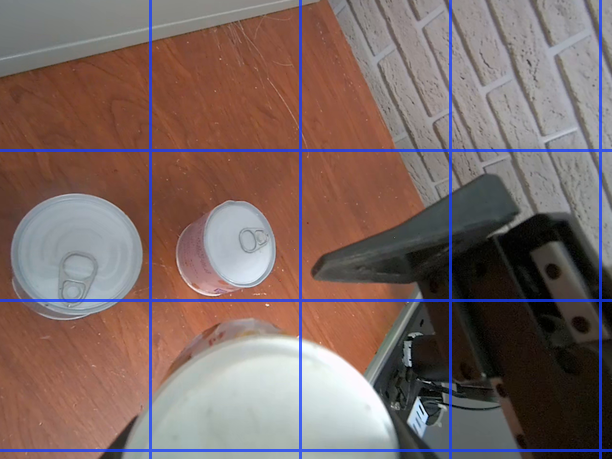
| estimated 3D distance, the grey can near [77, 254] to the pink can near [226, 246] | 113mm |
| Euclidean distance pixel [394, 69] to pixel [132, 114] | 525mm |
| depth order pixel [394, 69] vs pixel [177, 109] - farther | pixel [394, 69] |
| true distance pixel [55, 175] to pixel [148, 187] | 76mm |
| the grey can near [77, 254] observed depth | 195mm |
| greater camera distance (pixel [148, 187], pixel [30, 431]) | pixel [148, 187] |
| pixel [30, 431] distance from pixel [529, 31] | 744mm |
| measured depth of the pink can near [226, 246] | 275mm |
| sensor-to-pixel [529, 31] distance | 542mm |
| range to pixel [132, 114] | 305mm |
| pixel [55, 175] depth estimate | 246mm |
